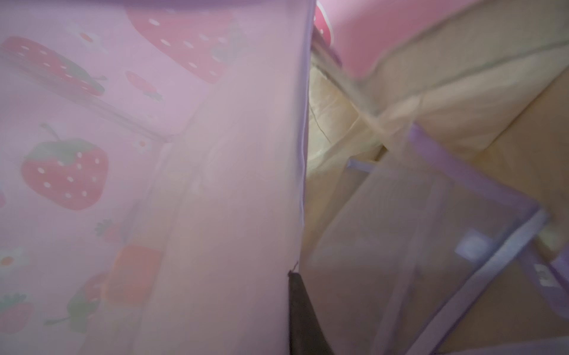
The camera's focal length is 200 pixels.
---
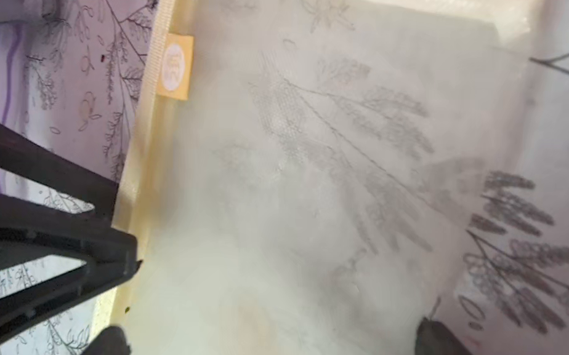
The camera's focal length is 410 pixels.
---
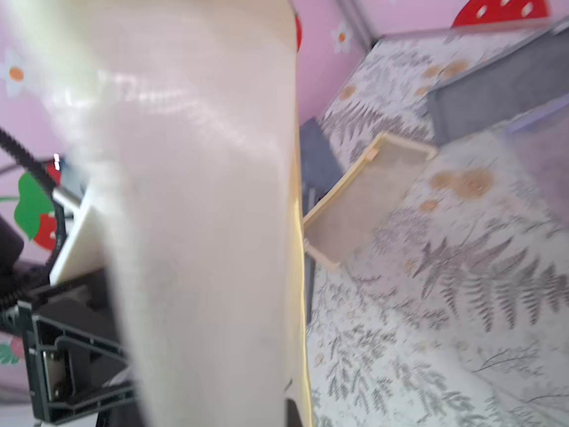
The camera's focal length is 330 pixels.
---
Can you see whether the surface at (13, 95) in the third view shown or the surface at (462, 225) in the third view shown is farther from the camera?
surface at (13, 95) in the third view shown
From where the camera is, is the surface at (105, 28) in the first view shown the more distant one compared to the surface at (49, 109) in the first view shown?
no
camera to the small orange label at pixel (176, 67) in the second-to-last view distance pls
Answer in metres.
0.145
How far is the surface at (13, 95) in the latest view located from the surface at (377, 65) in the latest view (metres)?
0.647
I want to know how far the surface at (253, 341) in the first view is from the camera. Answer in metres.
0.061
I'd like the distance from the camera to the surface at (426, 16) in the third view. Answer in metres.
0.650
